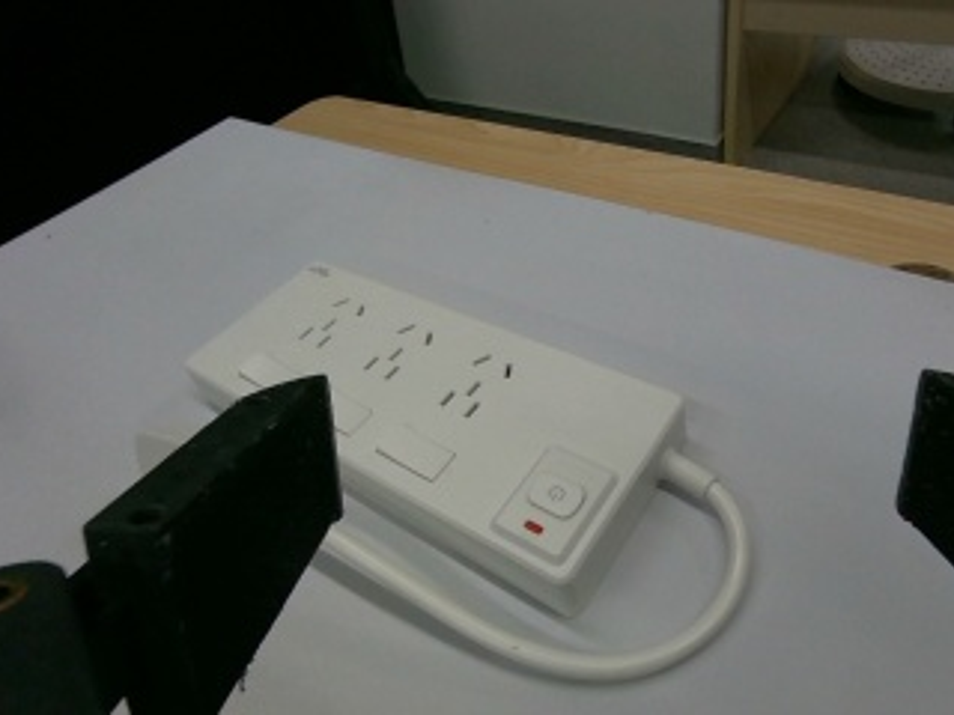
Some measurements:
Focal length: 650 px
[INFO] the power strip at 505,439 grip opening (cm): 9
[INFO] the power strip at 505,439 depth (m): 0.24
